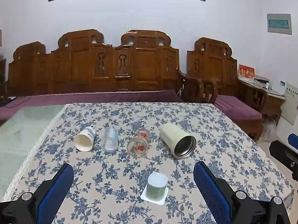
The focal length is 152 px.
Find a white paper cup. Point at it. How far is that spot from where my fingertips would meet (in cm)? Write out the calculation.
Where the fingertips would meet: at (133, 160), depth: about 13.1 cm
White paper cup: at (84, 139), depth: about 50.5 cm
Forward = object depth - fingertip depth = 50.5 - 13.1 = 37.4 cm
Right of the fingertips: about -17.2 cm
Down from the fingertips: about 2.8 cm
Straight-line distance = sqrt(forward^2 + right^2 + down^2) = sqrt(37.4^2 + (-17.2)^2 + 2.8^2) = 41.3 cm
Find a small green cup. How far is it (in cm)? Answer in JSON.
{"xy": [156, 187], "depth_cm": 32.3}
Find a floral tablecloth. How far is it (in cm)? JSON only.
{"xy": [109, 220], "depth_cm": 29.5}
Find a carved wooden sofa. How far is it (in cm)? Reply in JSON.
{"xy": [109, 69], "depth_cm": 149.7}
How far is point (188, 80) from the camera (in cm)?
121.2
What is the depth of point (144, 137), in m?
0.506
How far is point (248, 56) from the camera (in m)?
1.454
